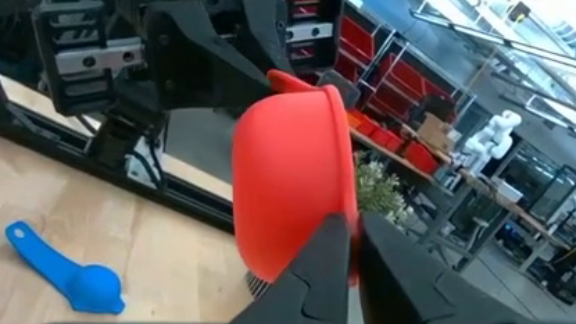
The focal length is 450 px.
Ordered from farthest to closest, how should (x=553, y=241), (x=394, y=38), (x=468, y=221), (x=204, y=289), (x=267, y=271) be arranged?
(x=553, y=241)
(x=394, y=38)
(x=468, y=221)
(x=204, y=289)
(x=267, y=271)

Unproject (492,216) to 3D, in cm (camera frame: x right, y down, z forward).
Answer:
(178.8, 47.4, 387.3)

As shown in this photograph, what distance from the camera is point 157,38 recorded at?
0.23 meters

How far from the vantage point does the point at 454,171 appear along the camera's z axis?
359.6 cm

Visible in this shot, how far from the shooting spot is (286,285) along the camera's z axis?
0.226 feet

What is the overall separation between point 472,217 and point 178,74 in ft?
13.28

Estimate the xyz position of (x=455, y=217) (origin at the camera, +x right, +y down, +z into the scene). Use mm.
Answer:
(1446, 477, 3818)

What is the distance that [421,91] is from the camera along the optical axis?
15.491 feet

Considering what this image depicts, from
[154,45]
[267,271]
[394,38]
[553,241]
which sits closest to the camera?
[267,271]

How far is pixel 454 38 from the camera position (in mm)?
4889

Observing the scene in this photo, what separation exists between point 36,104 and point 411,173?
3460 mm

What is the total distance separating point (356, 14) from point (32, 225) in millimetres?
4364

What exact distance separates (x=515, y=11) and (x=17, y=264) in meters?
5.18

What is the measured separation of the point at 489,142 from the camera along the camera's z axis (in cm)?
346.0

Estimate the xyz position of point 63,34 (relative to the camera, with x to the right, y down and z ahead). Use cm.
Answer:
(-11.0, -6.3, 22.1)

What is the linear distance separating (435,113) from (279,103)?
4.49m

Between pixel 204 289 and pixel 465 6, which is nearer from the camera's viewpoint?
pixel 204 289

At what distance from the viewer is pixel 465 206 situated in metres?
3.79

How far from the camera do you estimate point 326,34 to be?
30.1 cm

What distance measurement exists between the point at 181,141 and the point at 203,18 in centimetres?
316.0

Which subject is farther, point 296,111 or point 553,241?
point 553,241

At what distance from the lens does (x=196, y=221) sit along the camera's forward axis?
2.250 feet

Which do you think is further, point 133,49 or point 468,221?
point 468,221
